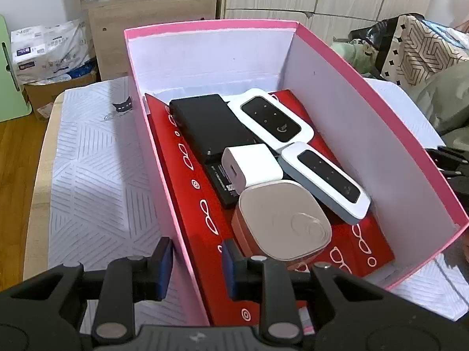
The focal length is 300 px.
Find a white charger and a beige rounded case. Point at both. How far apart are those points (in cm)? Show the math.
White charger: pixel (251, 166), depth: about 25.5 cm
Beige rounded case: pixel (284, 221), depth: about 22.4 cm
Difference in the image plane: about 4.9 cm
Depth difference = 25.5 - 22.4 = 3.1 cm
Straight-line distance = sqrt(difference in the image plane^2 + depth difference^2) = sqrt(4.9^2 + 3.1^2) = 5.8 cm
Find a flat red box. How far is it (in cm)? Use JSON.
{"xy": [190, 178], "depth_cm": 26.0}
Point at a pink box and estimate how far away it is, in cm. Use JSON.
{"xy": [367, 107], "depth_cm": 23.8}
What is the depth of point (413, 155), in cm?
19.4
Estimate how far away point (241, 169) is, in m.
0.25
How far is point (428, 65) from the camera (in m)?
0.61
